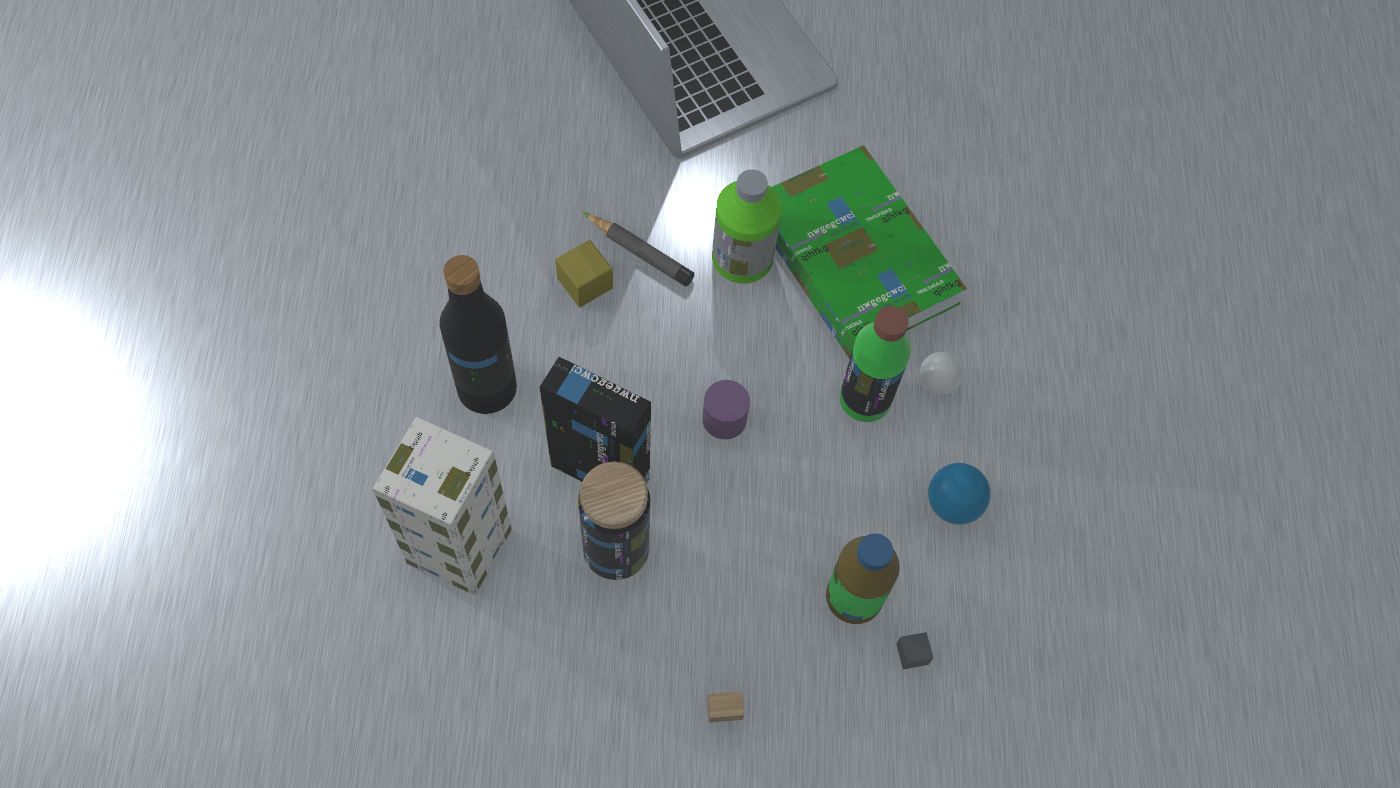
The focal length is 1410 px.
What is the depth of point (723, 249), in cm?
143.7
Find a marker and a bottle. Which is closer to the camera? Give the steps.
Marker: pixel (643, 250), depth ≈ 147.4 cm
Bottle: pixel (476, 340), depth ≈ 127.2 cm
Comparison: 127.2 < 147.4
Answer: bottle
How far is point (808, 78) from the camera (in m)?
1.584
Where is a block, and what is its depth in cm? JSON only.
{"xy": [914, 650], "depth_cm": 129.3}
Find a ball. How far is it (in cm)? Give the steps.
Position in the image: (959, 493)
Edge pixels: (928, 494), (990, 494)
Size in pixels = 990 − 928 = 62 px
True size ≈ 5.8 cm
Depth = focal length × true size / size in pixels = 1410 × 5.8 / 62 = 131.9 cm
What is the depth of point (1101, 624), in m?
1.337
